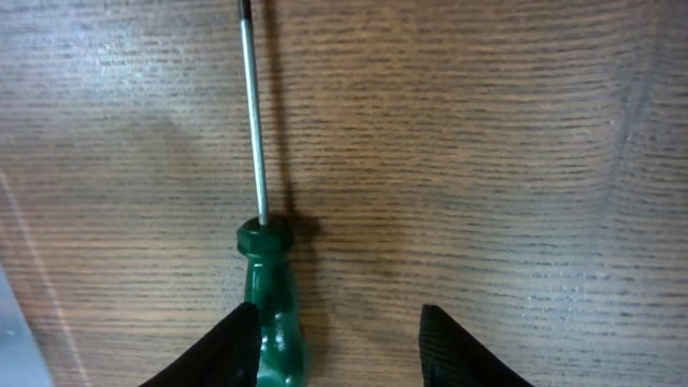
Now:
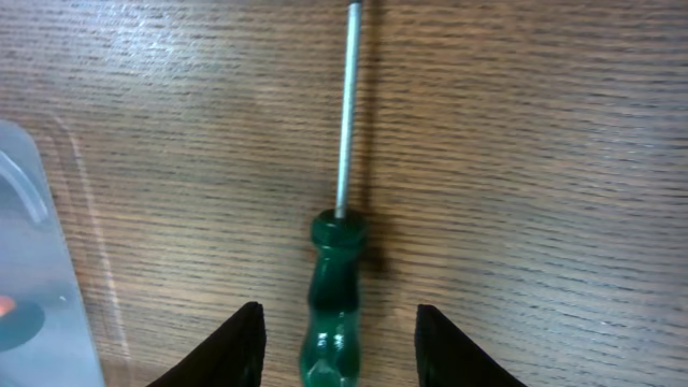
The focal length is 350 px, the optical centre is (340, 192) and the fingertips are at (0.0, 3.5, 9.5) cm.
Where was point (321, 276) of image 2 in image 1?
[254, 283]
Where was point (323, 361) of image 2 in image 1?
[264, 365]
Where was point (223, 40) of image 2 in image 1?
[131, 65]
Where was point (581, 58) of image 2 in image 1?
[465, 52]
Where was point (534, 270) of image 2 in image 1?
[459, 255]
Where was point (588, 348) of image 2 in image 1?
[520, 324]
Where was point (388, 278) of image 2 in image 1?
[324, 278]
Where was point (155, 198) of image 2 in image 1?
[90, 223]
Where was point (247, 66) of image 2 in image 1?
[158, 87]
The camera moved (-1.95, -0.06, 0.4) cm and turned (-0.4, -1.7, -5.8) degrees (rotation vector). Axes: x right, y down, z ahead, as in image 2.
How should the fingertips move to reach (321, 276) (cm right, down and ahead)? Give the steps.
In image 1: (254, 283)
Lens distortion: small
Corrected for the turn = (254, 283) rotated by (0.4, 1.7, 5.8) degrees = (257, 271)
Disparity in x = 257 - 321 = -64 px
Pixels from centre = 257 - 340 = -83 px
Depth = (focal length · move right - pixels from centre · move ahead) / disparity = (350 · (-1.95) - (-83) · 0.4) / (-64) = (-682.5 - (-33.2)) / (-64) = -649.3 / (-64) = 10.1 cm
Right of the camera = (x - centre x) · depth / focal length = (321 - 340) · 10.1 / 350 = -0.5 cm
Down from the camera = (y - centre y) · depth / focal length = (276 - 192) · 10.1 / 350 = 2.4 cm
From the fingertips = (right, down, depth) - fingertips = (-0.5, 2.4, 10.1) - (0.0, 3.5, 9.5) = (-0.5, -1.1, 0.6) cm
Is that point where the fingertips would close? maybe
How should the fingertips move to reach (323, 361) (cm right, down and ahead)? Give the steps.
In image 1: (264, 365)
Lens distortion: small
Corrected for the turn = (264, 365) rotated by (0.4, 1.7, 5.8) degrees = (258, 353)
Disparity in x = 258 - 323 = -65 px
Pixels from centre = 258 - 340 = -82 px
Depth = (focal length · move right - pixels from centre · move ahead) / disparity = (350 · (-1.95) - (-82) · 0.4) / (-65) = (-682.5 - (-32.8)) / (-65) = -649.7 / (-65) = 10.0 cm
Right of the camera = (x - centre x) · depth / focal length = (323 - 340) · 10.0 / 350 = -0.5 cm
Down from the camera = (y - centre y) · depth / focal length = (361 - 192) · 10.0 / 350 = 4.8 cm
From the fingertips = (right, down, depth) - fingertips = (-0.5, 4.8, 10.0) - (0.0, 3.5, 9.5) = (-0.5, 1.3, 0.5) cm
Is that point where the fingertips would close? maybe
